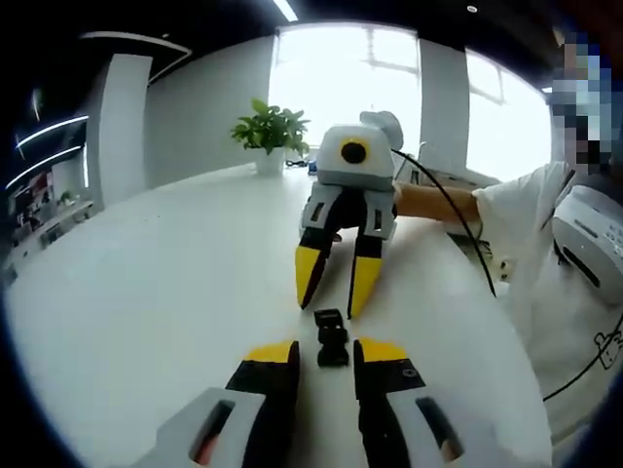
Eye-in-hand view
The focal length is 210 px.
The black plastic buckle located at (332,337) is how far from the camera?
13.0 centimetres

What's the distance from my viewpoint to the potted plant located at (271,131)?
77.6 centimetres

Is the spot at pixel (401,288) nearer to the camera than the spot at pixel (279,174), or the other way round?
the spot at pixel (401,288)

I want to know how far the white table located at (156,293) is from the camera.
16.5 centimetres

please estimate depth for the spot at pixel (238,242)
27.9 centimetres

